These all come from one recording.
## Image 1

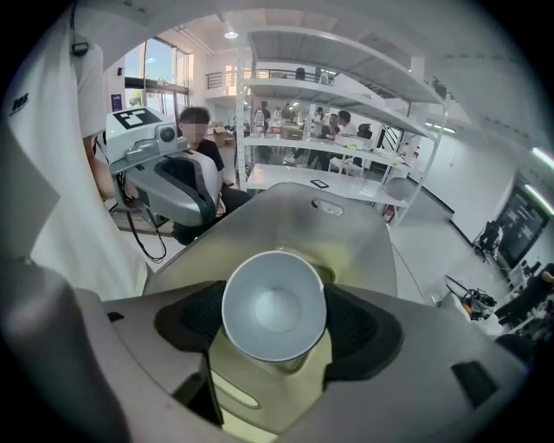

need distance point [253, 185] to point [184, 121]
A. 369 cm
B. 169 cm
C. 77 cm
C. 77 cm
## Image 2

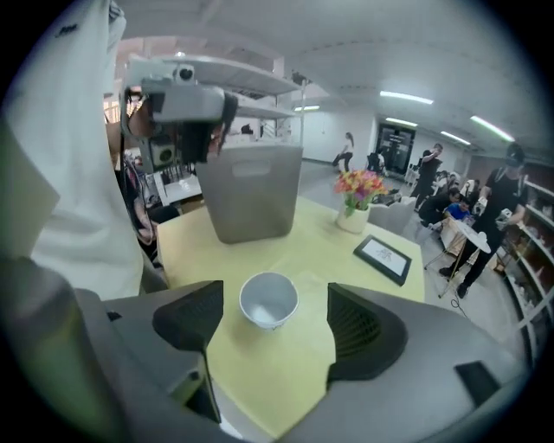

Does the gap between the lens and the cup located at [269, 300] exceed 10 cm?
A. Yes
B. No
A. Yes
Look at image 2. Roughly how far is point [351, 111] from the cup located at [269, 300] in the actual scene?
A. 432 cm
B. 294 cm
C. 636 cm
C. 636 cm
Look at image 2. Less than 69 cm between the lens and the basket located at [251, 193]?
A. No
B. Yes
B. Yes
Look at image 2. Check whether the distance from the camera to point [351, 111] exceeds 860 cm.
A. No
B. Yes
A. No
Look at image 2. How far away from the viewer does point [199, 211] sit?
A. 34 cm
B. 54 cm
B. 54 cm
